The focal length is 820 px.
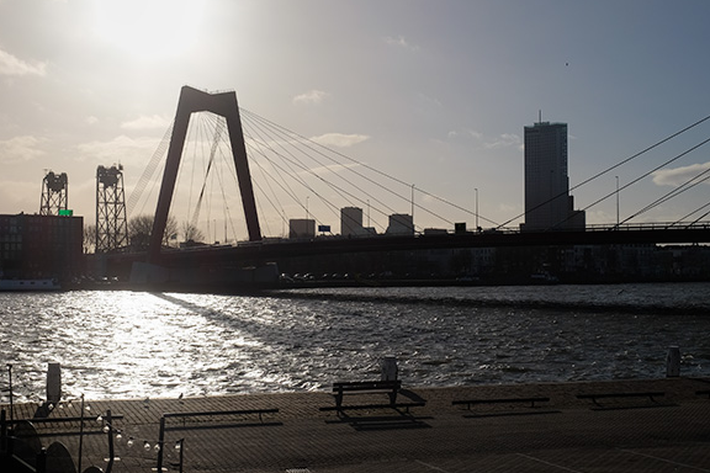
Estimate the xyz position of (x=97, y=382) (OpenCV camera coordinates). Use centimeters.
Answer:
(-1028, 585, 3254)

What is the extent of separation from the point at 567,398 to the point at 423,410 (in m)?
4.53

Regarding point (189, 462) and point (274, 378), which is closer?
point (189, 462)

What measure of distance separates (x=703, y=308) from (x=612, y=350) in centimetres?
4060

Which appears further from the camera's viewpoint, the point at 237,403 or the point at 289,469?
the point at 237,403

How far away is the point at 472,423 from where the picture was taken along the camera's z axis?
1848cm

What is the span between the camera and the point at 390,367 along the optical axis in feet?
76.6

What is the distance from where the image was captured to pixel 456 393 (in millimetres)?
22749

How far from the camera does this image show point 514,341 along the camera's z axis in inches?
1945

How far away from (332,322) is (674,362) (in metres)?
41.5

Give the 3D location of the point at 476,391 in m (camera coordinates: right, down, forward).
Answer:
(3.42, 4.36, 23.14)

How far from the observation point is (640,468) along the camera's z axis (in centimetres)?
1418

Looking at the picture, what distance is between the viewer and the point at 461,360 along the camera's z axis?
131 feet

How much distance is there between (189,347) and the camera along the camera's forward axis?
4668 cm

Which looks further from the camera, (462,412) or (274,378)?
(274,378)

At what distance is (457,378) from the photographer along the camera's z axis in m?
33.0

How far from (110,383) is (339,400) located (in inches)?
598

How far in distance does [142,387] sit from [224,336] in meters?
22.5

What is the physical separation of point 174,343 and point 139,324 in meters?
16.4

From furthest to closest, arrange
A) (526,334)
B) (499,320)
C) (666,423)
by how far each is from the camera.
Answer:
1. (499,320)
2. (526,334)
3. (666,423)

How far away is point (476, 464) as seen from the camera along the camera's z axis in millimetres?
14438

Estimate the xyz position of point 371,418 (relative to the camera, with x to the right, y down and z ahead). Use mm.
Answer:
(388, 4252, 19139)

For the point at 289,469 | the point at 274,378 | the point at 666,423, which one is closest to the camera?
the point at 289,469
